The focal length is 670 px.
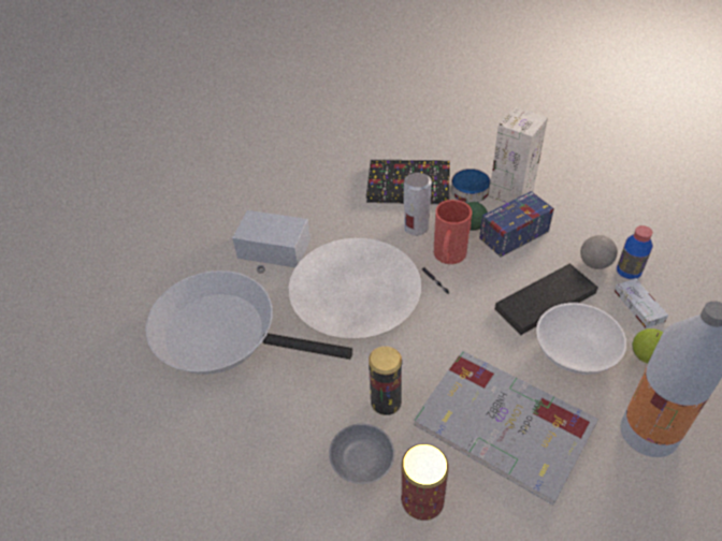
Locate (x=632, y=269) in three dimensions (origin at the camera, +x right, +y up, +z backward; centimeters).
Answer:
(51.0, 0.1, -130.9)

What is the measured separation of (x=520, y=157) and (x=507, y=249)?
0.619 ft

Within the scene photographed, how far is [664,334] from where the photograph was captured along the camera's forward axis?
3.120ft

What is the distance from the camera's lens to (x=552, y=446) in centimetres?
108.2

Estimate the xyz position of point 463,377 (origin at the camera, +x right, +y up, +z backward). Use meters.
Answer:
(0.175, -0.184, -1.173)

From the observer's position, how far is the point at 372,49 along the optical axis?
195.0cm

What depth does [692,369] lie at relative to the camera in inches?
35.95

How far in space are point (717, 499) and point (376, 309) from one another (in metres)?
0.62

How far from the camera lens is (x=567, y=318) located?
4.084ft

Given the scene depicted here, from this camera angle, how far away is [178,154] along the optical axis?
1662 mm

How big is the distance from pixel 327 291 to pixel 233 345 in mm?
214

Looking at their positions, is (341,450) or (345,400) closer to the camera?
(341,450)

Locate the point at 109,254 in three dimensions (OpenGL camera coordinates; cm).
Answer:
(-54.8, 3.4, -143.1)

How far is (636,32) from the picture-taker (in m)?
1.94

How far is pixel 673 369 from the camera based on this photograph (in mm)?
934

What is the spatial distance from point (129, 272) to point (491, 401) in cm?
78.1

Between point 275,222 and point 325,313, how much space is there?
0.23 metres

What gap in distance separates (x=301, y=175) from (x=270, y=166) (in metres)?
0.09

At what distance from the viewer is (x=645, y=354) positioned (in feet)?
3.83
